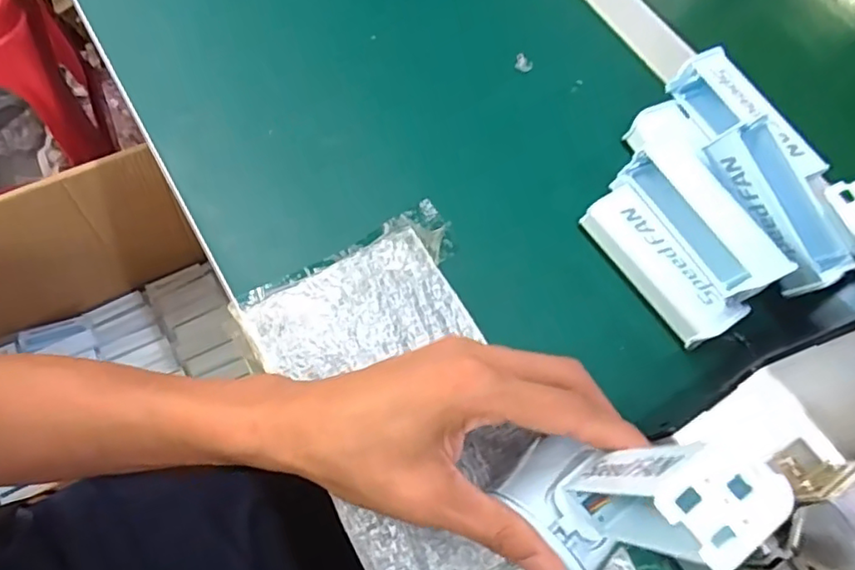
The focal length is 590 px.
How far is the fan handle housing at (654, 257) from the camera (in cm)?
35.3
